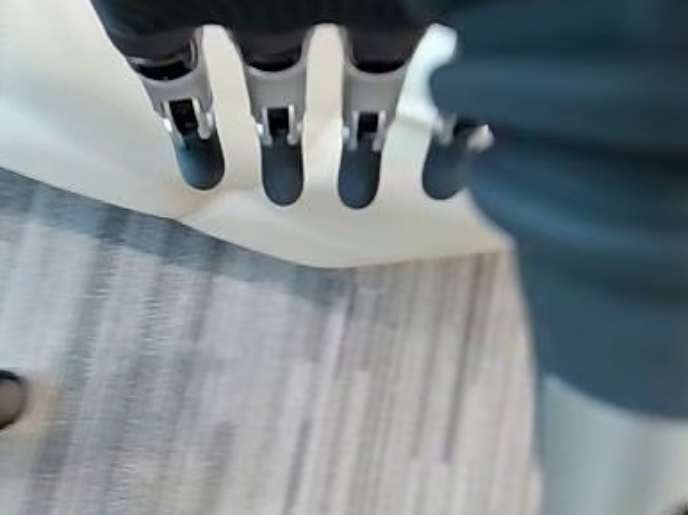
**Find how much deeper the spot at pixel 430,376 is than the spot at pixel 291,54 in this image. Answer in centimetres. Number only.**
66.9

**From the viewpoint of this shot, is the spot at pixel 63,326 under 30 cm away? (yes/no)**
no

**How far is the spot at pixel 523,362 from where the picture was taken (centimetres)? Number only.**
92.6

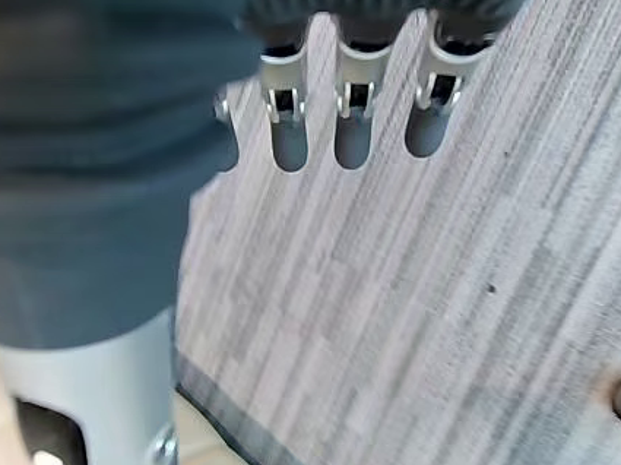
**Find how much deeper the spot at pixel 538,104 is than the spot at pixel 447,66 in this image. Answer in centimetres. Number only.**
45.3

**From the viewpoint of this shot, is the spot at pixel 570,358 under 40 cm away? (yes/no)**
no

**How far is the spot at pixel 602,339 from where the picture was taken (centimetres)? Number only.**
54.3

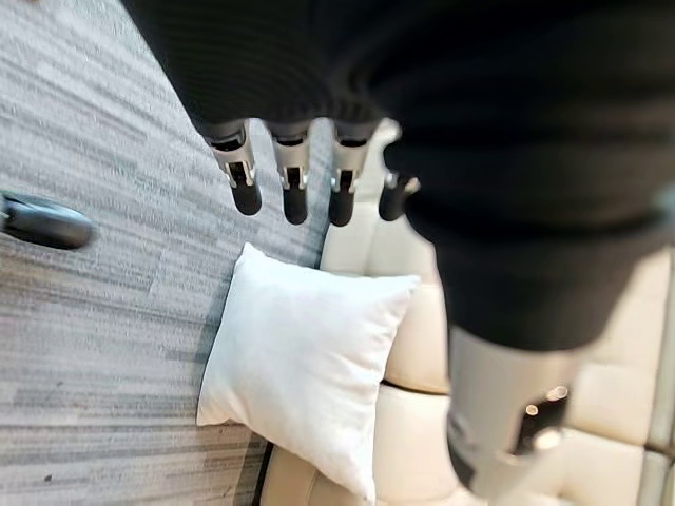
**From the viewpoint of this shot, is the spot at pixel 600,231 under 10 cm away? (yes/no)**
yes

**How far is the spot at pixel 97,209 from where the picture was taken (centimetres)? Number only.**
53.8

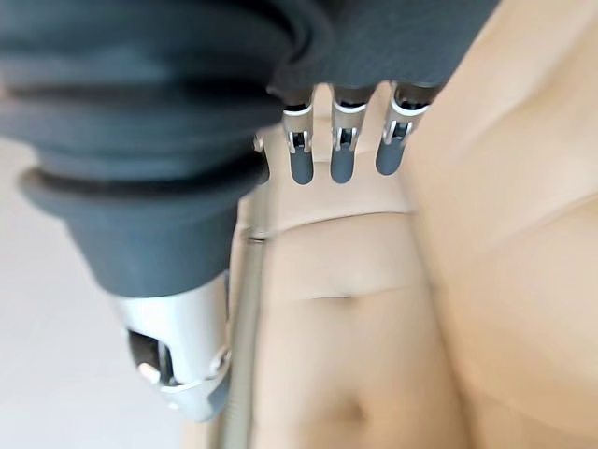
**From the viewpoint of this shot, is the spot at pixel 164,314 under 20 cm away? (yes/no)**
yes

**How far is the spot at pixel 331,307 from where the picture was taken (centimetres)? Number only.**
57.1

